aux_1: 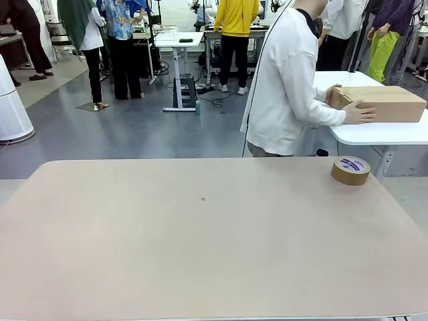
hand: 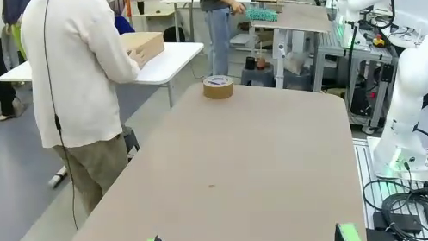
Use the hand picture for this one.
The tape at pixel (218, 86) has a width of eleven centimetres.
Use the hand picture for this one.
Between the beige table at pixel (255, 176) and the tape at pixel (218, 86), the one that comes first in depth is the beige table.
